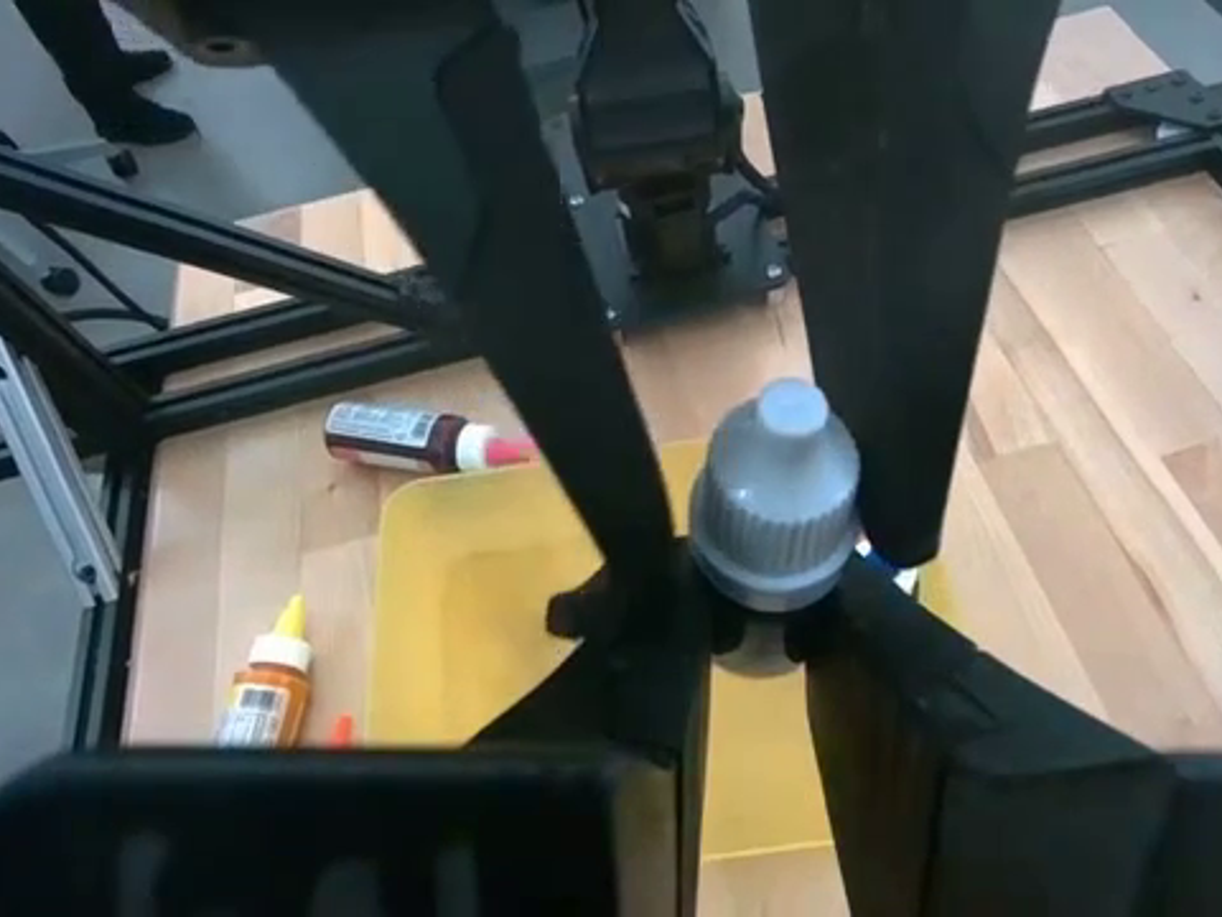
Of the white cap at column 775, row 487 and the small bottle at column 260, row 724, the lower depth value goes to the white cap.
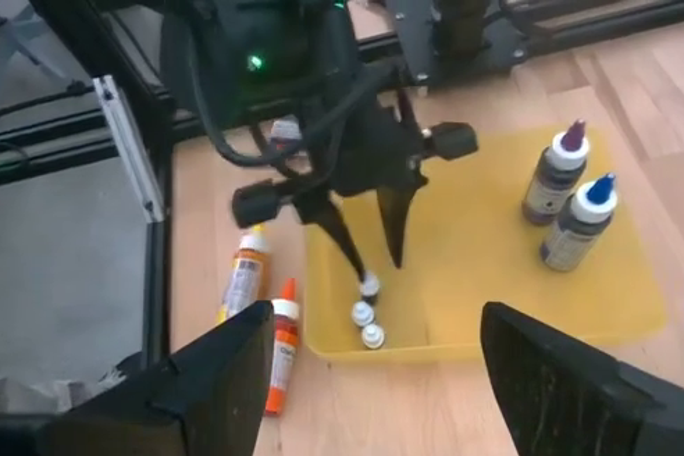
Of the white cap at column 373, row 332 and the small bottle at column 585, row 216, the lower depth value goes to the small bottle.
